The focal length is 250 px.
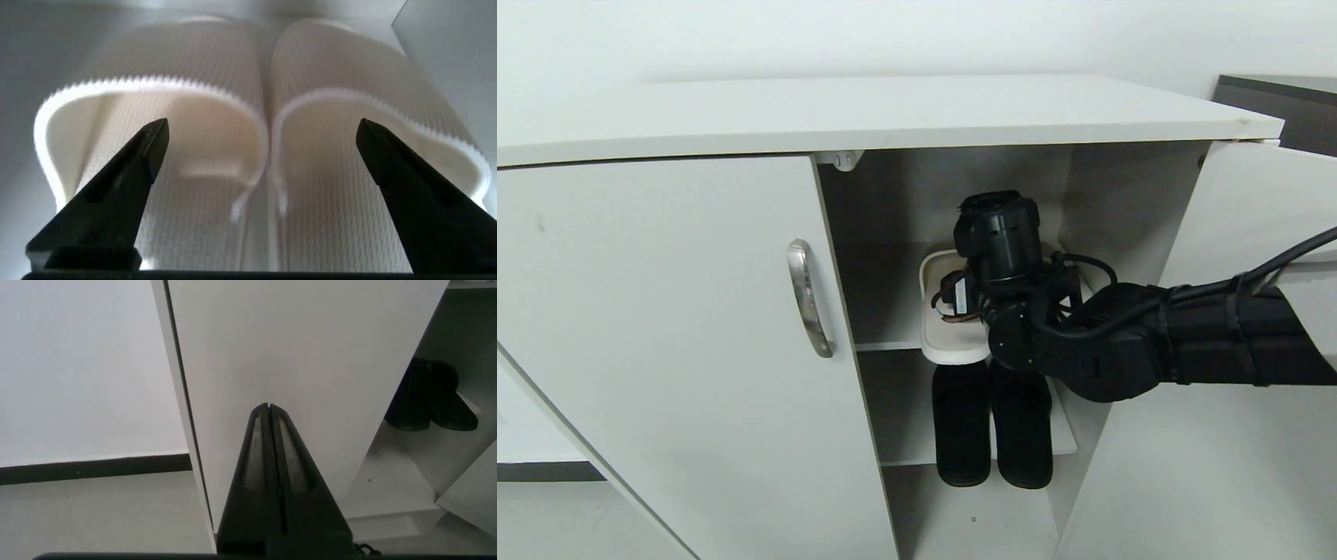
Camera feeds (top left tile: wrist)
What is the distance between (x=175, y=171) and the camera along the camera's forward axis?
157 millimetres

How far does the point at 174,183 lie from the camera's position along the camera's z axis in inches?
6.00

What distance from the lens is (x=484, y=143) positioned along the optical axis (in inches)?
6.88
